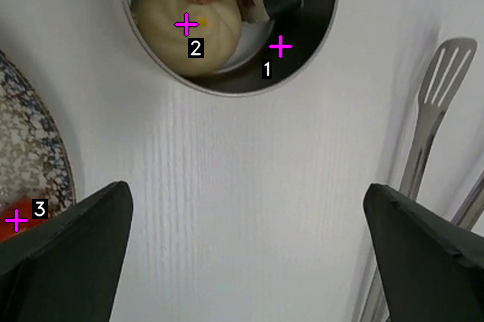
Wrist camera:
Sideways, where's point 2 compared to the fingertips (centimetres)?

Left 3.6cm.

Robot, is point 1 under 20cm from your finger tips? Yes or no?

Yes.

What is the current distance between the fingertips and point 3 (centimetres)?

15.4cm.

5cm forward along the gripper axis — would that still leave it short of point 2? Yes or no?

Yes.

